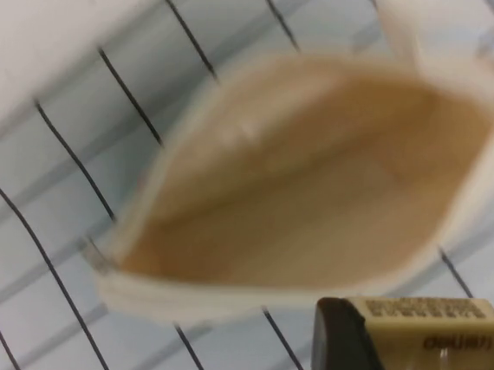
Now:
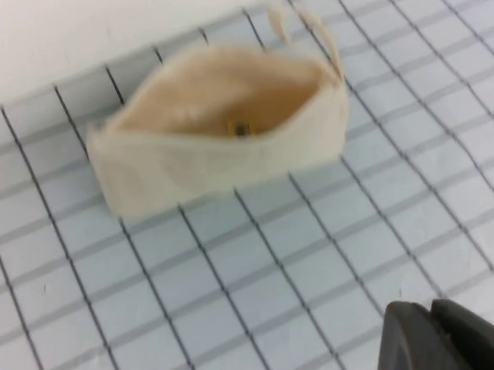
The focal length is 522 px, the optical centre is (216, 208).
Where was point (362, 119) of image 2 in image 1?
out of view
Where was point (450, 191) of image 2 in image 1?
out of view
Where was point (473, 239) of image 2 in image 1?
out of view
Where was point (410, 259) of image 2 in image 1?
out of view
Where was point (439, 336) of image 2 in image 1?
on the gripper
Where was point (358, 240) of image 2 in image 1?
out of view
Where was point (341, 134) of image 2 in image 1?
out of view
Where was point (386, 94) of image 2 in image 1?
out of view
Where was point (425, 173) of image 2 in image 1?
out of view
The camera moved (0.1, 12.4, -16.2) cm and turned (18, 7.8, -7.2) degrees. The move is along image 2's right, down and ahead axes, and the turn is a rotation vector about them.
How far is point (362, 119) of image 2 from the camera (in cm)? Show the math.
In image 1: out of view, so can't triangulate
Depth by eye ≈ 48.3 cm
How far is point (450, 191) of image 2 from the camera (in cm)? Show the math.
In image 1: out of view, so can't triangulate
Depth by eye ≈ 45.3 cm
